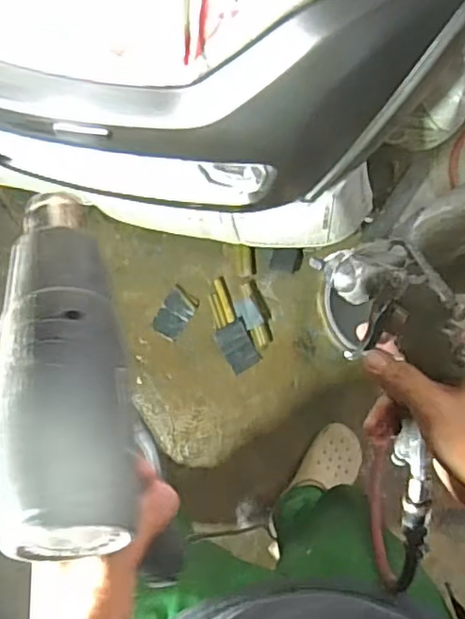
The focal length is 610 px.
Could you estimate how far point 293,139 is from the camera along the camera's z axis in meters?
0.72

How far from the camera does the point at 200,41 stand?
614 mm

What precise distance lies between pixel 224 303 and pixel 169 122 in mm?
731

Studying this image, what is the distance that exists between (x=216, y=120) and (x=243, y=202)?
18.4 cm

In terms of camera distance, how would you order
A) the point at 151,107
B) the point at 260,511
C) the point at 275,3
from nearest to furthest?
the point at 275,3, the point at 151,107, the point at 260,511

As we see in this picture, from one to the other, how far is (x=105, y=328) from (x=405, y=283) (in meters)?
0.20

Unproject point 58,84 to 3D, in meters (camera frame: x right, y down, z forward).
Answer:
(-0.203, -0.260, 0.733)

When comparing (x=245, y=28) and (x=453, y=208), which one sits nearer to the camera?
(x=453, y=208)

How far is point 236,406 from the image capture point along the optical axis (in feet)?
4.55

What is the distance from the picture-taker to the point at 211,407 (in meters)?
1.39

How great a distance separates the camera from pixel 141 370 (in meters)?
1.38

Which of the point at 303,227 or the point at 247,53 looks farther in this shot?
the point at 303,227

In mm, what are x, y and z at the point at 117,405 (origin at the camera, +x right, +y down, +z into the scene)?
(-60, 50, 319)

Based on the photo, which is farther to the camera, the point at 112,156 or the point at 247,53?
the point at 112,156

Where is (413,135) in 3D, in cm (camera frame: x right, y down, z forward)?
(35.8, -34.3, 123.5)

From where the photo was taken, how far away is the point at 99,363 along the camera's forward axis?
324 millimetres

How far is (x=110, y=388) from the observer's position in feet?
1.06

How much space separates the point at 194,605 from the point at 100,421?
0.31 metres

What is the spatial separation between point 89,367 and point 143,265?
1117 mm

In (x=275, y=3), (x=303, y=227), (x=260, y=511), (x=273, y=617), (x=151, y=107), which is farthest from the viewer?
(x=260, y=511)

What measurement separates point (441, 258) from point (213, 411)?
1022mm

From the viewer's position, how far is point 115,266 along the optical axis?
4.694 ft

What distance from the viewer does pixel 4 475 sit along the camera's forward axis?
0.30m
